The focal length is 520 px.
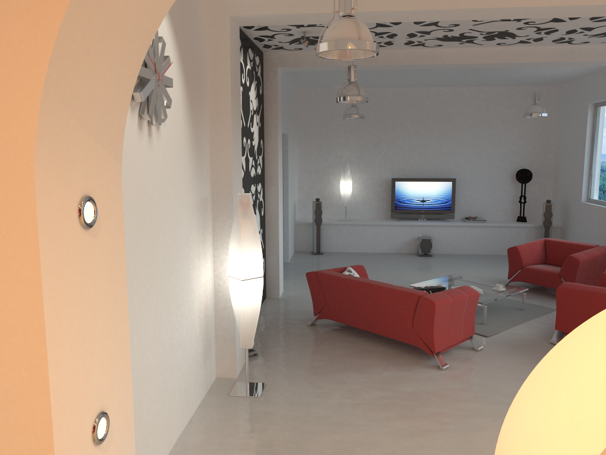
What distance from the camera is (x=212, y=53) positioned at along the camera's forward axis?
4595 mm

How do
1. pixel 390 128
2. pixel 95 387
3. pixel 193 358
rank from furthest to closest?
pixel 390 128
pixel 193 358
pixel 95 387

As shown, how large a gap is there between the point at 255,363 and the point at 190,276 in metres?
1.58

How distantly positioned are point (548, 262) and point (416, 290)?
4.02 metres

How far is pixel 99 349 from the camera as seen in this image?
1682 mm

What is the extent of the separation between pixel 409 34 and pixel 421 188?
18.0 ft

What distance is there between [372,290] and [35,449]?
174 inches

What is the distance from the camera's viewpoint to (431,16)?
15.0 ft

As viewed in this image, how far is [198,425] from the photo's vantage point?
13.6 ft

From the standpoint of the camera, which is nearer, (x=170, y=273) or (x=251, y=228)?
(x=170, y=273)

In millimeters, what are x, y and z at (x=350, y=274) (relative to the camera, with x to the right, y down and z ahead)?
(563, 556, 6282)

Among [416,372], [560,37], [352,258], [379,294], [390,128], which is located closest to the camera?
[416,372]

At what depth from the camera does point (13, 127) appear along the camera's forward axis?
4.33 feet

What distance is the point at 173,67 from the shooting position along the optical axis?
376 cm

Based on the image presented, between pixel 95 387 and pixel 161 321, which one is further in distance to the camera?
pixel 161 321

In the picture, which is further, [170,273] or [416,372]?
[416,372]

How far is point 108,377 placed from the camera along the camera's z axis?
175 centimetres

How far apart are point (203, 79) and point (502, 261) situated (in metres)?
7.77

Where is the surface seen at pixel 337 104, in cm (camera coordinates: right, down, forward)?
(74, -269, 1148)

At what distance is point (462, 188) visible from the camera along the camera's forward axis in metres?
11.5

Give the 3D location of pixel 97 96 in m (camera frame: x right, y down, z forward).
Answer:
(-0.61, -0.39, 1.57)

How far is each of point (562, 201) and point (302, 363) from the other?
7.80 m

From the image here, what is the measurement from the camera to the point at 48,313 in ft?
4.60
